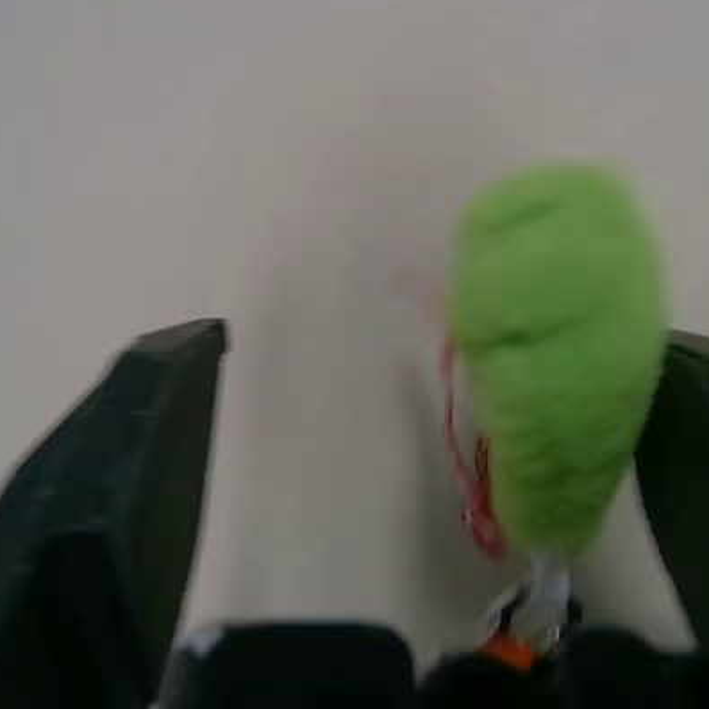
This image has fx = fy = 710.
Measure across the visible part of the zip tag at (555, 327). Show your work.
Physical size ≈ 4.9 cm
Endpoints: (555, 163), (555, 556)
Apparent size = 556 - 163 = 393 px
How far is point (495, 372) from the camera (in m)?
0.08
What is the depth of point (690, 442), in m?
0.08
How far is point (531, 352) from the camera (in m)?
0.07
